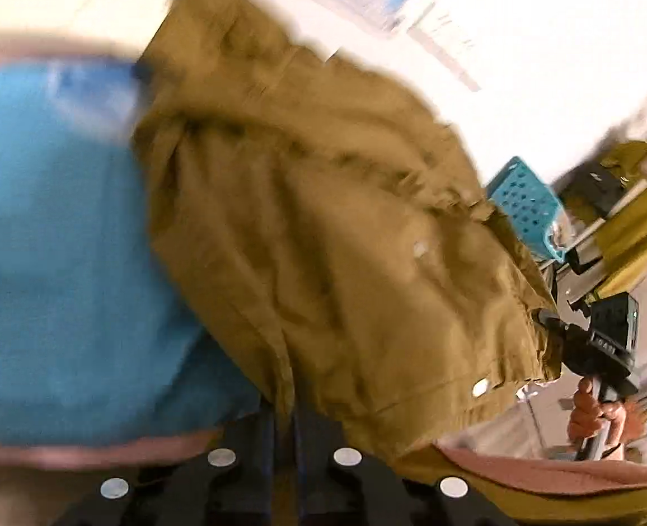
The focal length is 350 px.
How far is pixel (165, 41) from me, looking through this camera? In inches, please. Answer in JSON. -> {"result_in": 8.6}
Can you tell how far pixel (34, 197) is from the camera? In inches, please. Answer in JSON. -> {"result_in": 4.8}
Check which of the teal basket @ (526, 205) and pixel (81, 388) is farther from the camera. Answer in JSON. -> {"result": "teal basket @ (526, 205)"}
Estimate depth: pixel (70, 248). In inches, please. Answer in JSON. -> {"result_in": 4.7}
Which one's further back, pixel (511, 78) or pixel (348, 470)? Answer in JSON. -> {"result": "pixel (511, 78)"}
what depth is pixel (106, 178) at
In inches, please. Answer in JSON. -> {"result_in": 6.1}
